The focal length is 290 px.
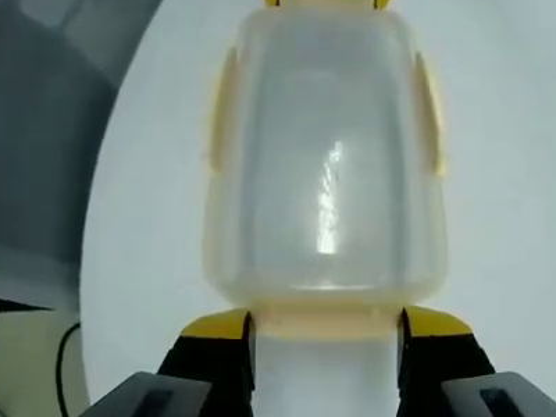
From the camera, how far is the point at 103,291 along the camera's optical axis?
0.208 m

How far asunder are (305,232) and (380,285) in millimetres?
54

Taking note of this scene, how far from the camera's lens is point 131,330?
199 millimetres

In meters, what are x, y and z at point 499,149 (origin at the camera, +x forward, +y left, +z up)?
(0.188, -0.180, 0.044)

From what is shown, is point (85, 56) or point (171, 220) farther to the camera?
point (85, 56)

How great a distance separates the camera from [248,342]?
0.301ft

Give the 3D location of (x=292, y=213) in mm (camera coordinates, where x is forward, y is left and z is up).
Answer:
(180, -9, -3)

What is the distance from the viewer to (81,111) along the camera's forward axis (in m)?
0.250

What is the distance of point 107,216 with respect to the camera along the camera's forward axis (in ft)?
0.726

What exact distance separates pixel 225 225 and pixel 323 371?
11.9 cm

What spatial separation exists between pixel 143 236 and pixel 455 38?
334 mm

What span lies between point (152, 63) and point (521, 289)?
387 millimetres

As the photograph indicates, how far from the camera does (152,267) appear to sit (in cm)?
20.7

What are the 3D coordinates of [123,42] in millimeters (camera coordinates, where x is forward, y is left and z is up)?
(274, 193, 185)

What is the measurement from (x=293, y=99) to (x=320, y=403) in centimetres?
21.5

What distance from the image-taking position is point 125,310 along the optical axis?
20.3 centimetres

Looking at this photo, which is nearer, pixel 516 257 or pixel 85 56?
pixel 516 257

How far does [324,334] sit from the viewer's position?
114 mm

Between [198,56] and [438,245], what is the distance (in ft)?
0.851

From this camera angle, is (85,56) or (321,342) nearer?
(321,342)

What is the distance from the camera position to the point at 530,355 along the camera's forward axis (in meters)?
0.149
